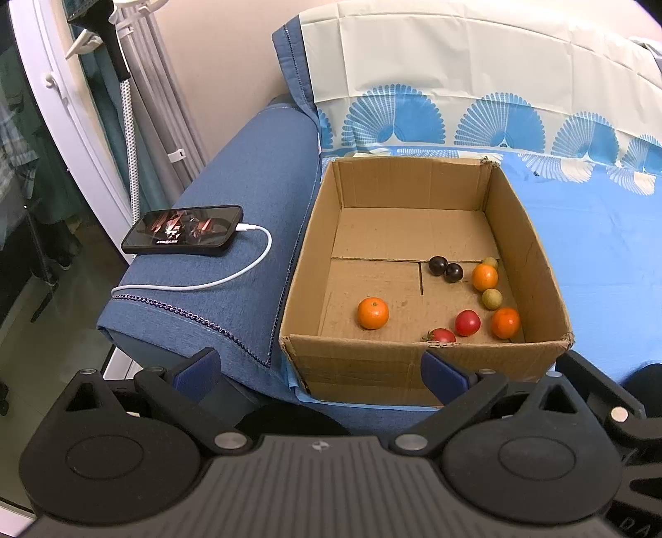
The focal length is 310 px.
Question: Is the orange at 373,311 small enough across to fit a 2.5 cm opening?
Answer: no

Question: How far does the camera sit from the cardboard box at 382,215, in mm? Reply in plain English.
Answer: In camera coordinates, the cardboard box at 382,215 has a depth of 514 mm.

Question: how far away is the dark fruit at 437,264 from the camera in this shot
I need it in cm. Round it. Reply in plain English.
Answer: Along the camera's viewing axis, the dark fruit at 437,264 is 40 cm out.

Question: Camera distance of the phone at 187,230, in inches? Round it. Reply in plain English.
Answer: From the lens, the phone at 187,230 is about 13 in away.

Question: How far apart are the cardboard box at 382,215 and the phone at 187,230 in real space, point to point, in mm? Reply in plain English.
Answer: The distance separating the cardboard box at 382,215 and the phone at 187,230 is roughly 322 mm.

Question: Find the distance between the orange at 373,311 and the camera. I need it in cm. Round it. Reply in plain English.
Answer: From where the picture was taken, the orange at 373,311 is about 35 cm away.

